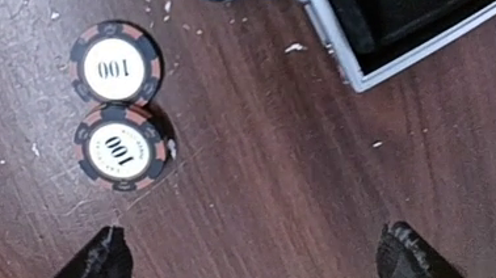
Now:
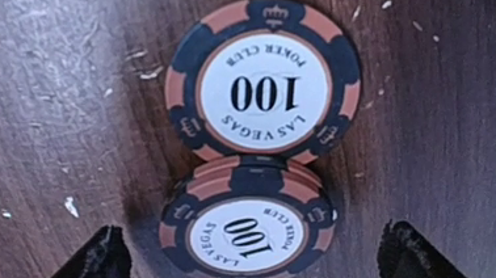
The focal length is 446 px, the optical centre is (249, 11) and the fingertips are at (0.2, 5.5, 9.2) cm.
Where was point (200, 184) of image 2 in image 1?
[88, 117]
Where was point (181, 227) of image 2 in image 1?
[84, 145]
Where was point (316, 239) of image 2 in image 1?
[156, 151]
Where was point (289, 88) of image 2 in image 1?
[124, 65]
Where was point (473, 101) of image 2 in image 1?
[236, 66]
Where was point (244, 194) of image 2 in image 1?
[108, 120]
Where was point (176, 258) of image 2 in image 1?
[86, 169]
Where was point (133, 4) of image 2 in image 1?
[51, 34]
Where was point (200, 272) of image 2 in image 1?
[101, 179]
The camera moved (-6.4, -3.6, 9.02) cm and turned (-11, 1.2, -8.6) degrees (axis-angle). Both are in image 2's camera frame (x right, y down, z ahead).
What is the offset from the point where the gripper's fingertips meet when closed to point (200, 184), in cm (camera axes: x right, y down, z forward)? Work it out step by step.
In image 1: (88, 117)
Lens distortion: significant, but it mostly cancels in the depth
Corrected for the turn = (88, 117) rotated by (11, -1.2, 8.6) degrees = (73, 5)
Parallax in y = 5 - 184 = -179 px
Pixels from centre = 5 - 11 = -6 px
Depth = (focal length * move down - pixels from centre * move ahead) / parallax = (446 * (-3.6) - (-6) * 9.02) / (-179) = (-1605.6 - (-54.12)) / (-179) = -1551.48 / (-179) = 8.7 cm
Right of the camera: about -1.0 cm
Down from the camera: about 3.6 cm
Offset = (right, down, depth) - fingertips = (-1.0, 3.6, 8.7) - (0.2, 5.5, 9.2) = (-1.2, -1.9, -0.5) cm
Between the fingers? no
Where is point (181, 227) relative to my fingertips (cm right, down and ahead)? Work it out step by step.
In image 1: (84, 145)
Lens distortion: significant, but it mostly cancels in the depth
Corrected for the turn = (84, 145) rotated by (11, -1.2, 8.6) degrees = (67, 31)
Parallax in y = 31 - 227 = -196 px
Pixels from centre = 31 - 11 = 20 px
Depth = (focal length * move down - pixels from centre * move ahead) / parallax = (446 * (-3.6) - 20 * 9.02) / (-196) = (-1605.6 - 180.4) / (-196) = -1786 / (-196) = 9.1 cm
Right of the camera: about -1.5 cm
Down from the camera: about 4.9 cm
Offset = (right, down, depth) - fingertips = (-1.5, 4.9, 9.1) - (0.2, 5.5, 9.2) = (-1.7, -0.6, -0.1) cm
Between the fingers? yes
